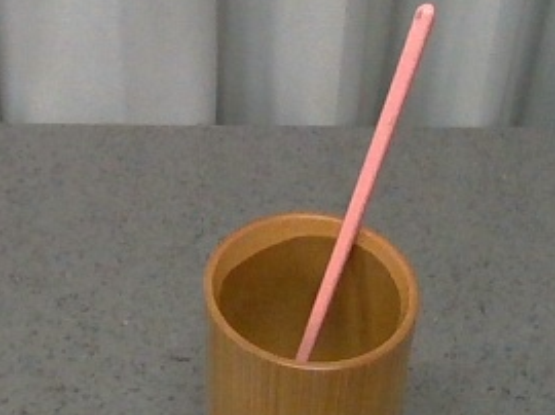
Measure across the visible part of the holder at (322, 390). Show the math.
Physical span ≈ 7.3 cm
Opposite edges: (208, 390), (403, 390)
Span in pixels = 403 - 208 = 195 px
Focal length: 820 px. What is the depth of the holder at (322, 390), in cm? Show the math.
Distance = focal length × physical span / span in pixels = 820 × 7.3 / 195 = 30.7 cm
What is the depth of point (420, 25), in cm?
30.4
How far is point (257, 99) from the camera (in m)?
0.666
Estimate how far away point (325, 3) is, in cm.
60.0
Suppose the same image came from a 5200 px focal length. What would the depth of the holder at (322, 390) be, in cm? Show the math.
Distance = focal length × physical span / span in pixels = 5200 × 7.3 / 195 = 194.7 cm
